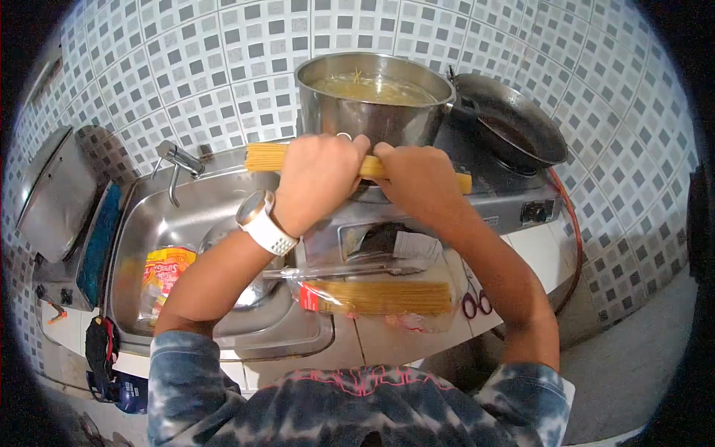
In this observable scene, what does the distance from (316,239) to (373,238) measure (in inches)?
3.67

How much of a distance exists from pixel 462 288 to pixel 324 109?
0.398m

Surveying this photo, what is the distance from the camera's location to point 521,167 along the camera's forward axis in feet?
1.544

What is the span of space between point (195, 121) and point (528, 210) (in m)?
0.874

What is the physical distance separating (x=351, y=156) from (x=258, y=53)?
1.374 ft

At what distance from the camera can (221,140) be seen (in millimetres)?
530

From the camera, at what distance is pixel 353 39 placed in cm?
40.3

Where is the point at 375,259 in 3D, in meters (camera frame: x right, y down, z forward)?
(0.035, 0.060, 0.389)

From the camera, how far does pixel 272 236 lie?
7.36 inches

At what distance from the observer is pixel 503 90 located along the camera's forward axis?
20.43 inches

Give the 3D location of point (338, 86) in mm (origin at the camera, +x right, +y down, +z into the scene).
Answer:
(-32, -269, 390)

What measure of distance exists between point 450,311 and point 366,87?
0.450 m

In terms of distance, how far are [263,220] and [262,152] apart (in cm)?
8.7

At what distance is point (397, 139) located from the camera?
1.201ft

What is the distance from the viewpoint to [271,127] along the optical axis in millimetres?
560

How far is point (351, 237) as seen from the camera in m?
0.371

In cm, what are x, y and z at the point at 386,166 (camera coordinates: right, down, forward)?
(3.2, -5.8, 22.7)

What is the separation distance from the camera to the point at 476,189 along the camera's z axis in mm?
418
